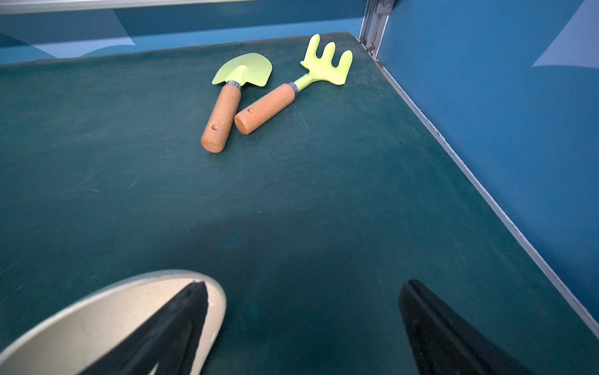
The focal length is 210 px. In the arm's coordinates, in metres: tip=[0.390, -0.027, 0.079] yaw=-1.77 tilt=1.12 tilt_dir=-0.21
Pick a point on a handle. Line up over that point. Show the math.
Handle: at (217, 130)
Where the gripper would land: (302, 320)
Offset right in the image ≈ -0.095 m
Offset up in the image ≈ 0.162 m
Image right, in the arm's axes = (cos(yaw), sin(yaw)) = (cos(-1.77), sin(-1.77)) = (-0.198, -0.980)
Image up, in the arm's axes = (-sin(yaw), cos(yaw)) = (0.980, -0.198)
Move = offset right × image right + offset up × image up = -0.095 × (-0.198, -0.980) + 0.162 × (0.980, -0.198) = (0.178, 0.061) m
New position = tip + move = (0.390, -0.027) + (0.178, 0.061) = (0.568, 0.034) m
Distance to move = √(0.178² + 0.061²) = 0.188 m
Lined up before the move (within 0.02 m)? 0.188 ≥ 0.02, so no
